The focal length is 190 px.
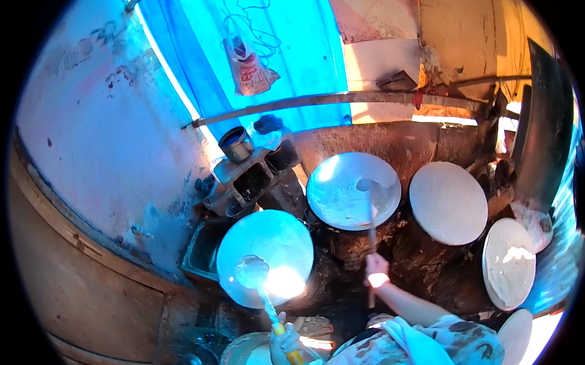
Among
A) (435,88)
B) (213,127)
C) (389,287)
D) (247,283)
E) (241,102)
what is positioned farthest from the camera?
(213,127)

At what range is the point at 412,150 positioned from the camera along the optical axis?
0.897 m

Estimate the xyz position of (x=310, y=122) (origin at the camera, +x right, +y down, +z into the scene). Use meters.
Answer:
(0.094, -0.322, 0.984)

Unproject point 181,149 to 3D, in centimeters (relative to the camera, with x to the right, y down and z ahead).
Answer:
(-68.1, -20.4, 101.4)

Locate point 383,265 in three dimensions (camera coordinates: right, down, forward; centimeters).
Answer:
(25.3, 23.1, 45.3)

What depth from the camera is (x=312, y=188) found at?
0.765 metres

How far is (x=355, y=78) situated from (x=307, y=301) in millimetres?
981

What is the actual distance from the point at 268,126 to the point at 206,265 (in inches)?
35.45

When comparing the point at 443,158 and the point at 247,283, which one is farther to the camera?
the point at 443,158

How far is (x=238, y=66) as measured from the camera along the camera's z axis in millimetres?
598

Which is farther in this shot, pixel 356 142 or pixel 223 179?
pixel 356 142

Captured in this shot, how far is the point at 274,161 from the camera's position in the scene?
0.908 meters

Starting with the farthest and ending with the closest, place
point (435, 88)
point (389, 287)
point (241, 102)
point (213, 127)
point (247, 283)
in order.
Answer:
1. point (213, 127)
2. point (241, 102)
3. point (435, 88)
4. point (247, 283)
5. point (389, 287)

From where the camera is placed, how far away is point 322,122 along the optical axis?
959 mm

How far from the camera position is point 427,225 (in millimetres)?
522

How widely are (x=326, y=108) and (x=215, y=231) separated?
1.072m

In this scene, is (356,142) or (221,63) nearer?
(221,63)

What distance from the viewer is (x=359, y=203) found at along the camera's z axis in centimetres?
65.1

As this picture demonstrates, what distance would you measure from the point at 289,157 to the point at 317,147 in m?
0.217

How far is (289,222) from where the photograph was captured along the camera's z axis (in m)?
0.689

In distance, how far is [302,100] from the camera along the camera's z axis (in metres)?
0.801

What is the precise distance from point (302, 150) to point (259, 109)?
36.6cm

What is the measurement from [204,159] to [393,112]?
1.194 m
